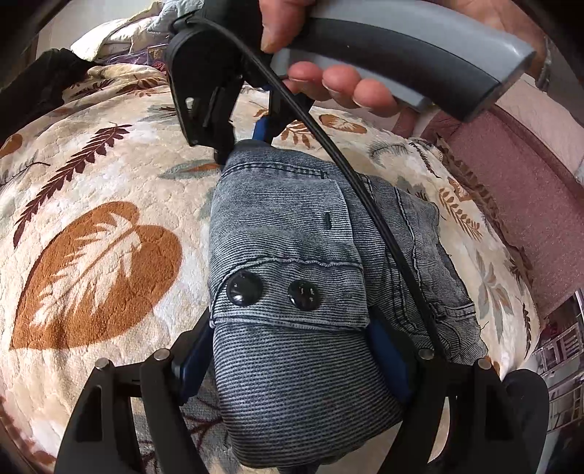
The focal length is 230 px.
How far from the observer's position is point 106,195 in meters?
0.142

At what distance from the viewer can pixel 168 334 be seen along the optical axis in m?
0.102

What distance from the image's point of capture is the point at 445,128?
59.4cm

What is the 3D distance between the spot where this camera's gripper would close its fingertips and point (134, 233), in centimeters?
12.2

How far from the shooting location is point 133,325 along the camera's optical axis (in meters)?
0.096

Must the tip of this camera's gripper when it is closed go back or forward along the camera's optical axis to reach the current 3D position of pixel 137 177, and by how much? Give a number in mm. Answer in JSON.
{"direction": "forward", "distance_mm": 37}

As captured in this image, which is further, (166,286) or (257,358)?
(166,286)

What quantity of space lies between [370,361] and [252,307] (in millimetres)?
54

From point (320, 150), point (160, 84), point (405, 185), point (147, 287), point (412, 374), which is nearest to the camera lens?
point (412, 374)

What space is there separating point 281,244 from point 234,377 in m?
0.061

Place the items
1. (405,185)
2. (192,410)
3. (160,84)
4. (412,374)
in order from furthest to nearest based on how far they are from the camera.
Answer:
(160,84) → (405,185) → (192,410) → (412,374)

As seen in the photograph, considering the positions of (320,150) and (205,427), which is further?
(320,150)

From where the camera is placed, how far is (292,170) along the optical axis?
0.485ft

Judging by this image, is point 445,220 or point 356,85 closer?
point 356,85

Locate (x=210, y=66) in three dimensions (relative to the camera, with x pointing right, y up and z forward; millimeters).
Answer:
(-47, 108, 91)

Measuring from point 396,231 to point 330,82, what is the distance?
120 millimetres

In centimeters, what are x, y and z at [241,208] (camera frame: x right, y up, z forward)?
(-2.7, 2.3, 11.7)

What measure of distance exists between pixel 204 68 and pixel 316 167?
0.345ft

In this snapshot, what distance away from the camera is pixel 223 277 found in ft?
0.299

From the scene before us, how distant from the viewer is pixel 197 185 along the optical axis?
0.184m

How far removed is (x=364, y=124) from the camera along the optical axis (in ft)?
1.688

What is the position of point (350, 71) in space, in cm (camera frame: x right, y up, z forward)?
(2.2, 6.8, 6.2)

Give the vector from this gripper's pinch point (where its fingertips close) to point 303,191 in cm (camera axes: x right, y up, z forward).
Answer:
(0.8, 7.0, 0.2)

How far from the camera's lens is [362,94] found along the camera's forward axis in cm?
6.5

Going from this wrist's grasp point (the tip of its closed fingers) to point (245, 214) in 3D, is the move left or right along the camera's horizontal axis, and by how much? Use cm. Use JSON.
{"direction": "left", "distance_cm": 2.4}

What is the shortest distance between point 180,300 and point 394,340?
11.2cm

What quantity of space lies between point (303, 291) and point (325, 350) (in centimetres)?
2.6
